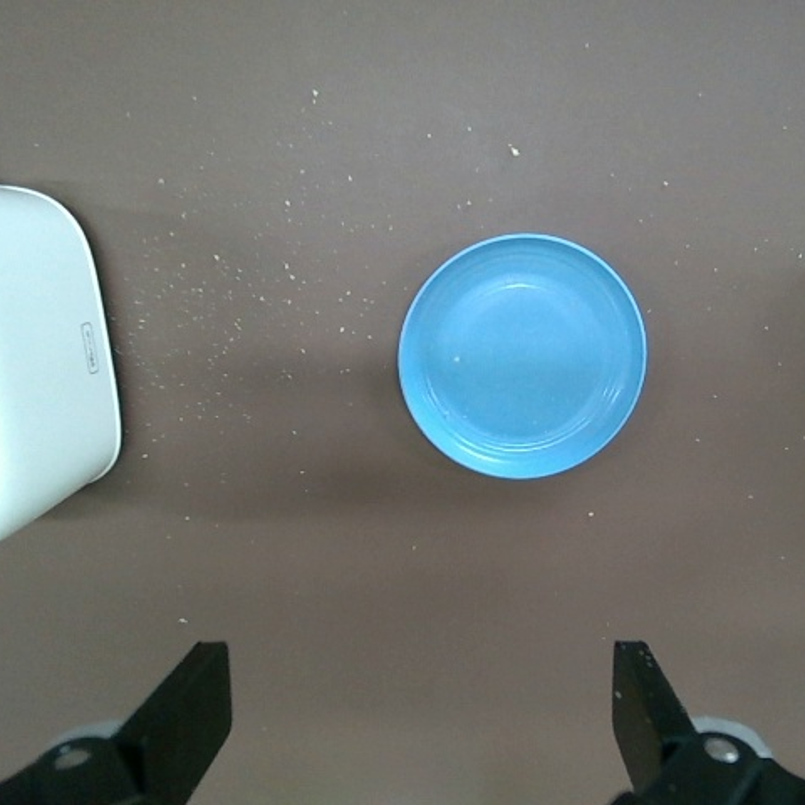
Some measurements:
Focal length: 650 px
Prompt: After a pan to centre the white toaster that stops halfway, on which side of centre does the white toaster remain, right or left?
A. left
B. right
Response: A

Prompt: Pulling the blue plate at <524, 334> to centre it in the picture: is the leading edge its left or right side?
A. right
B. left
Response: B

